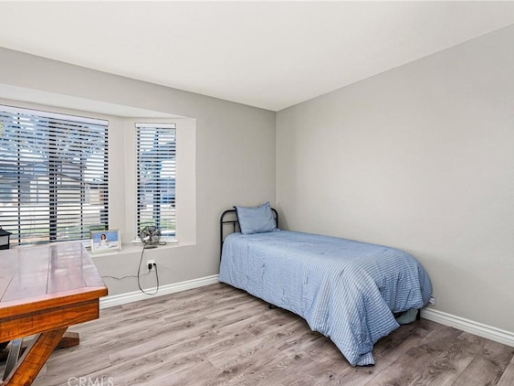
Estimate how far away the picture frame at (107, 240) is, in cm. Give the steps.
Endpoints: (90, 242), (121, 242)
Actual span ≈ 33.8 cm
Span in the image = 121 - 90 = 31 px
Focal length ≈ 280 px
Depth = focal length · actual span / span in the image = 280 · 33.8 / 31 = 305.3 cm
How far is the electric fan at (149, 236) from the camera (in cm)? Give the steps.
Endpoints: (139, 235), (161, 235)
Actual span ≈ 25.9 cm
Span in the image = 161 - 139 = 22 px
Depth = focal length · actual span / span in the image = 280 · 25.9 / 22 = 329.6 cm
